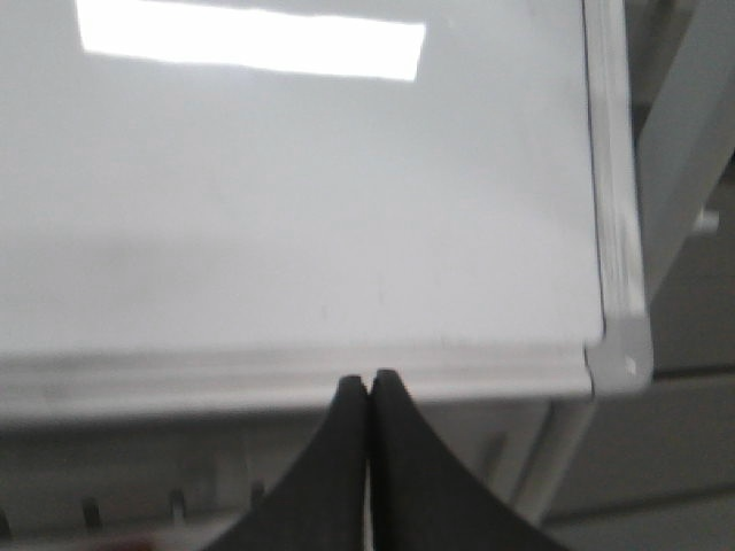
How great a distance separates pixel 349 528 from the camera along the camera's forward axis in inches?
2.58

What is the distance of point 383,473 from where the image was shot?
88 mm

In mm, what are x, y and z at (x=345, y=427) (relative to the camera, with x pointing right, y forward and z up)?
(-4, 91, -27)

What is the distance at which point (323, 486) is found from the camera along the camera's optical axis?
0.246ft

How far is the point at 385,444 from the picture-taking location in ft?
0.289

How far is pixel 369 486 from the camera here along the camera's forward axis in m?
0.099

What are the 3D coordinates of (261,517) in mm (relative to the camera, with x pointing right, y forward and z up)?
(-14, 70, -31)

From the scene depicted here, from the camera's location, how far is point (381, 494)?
0.089 metres

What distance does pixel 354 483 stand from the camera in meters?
0.077

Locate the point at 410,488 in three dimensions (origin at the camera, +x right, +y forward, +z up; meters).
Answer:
(0.005, 0.074, -0.030)

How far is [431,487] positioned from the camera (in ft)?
0.243

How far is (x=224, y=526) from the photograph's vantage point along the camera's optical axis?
0.340 metres
